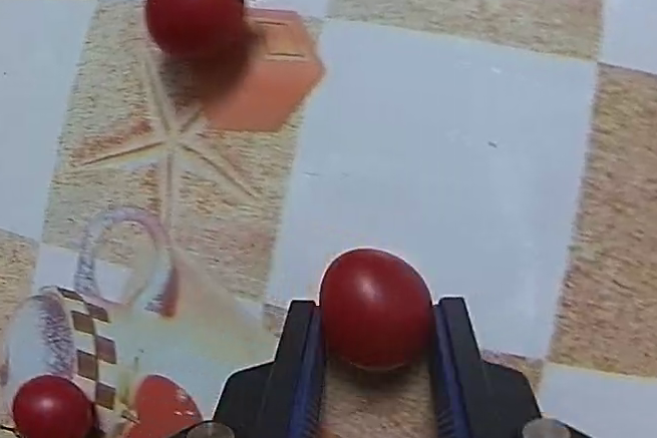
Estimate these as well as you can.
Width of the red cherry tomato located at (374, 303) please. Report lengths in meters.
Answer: 0.021 m
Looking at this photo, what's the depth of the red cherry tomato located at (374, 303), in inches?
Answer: 4.3 in
